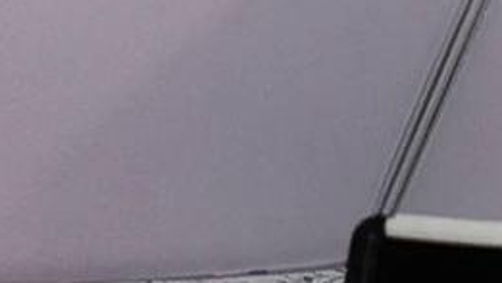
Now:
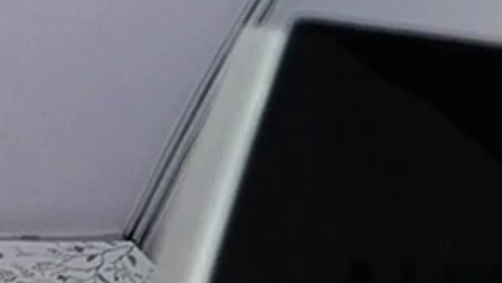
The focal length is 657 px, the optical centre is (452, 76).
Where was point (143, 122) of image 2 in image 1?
[362, 149]
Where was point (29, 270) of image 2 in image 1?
out of view
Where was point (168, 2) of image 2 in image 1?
[374, 30]
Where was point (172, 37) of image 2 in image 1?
[382, 64]
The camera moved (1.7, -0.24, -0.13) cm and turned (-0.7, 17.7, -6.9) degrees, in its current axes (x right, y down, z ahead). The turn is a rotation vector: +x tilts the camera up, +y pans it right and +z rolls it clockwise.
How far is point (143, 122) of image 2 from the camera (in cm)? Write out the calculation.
In image 1: (362, 149)
Lens distortion: too large to triangulate
Depth ≈ 88.2 cm
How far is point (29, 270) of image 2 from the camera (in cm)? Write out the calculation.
In image 1: out of view, so can't triangulate
Depth ≈ 67.7 cm
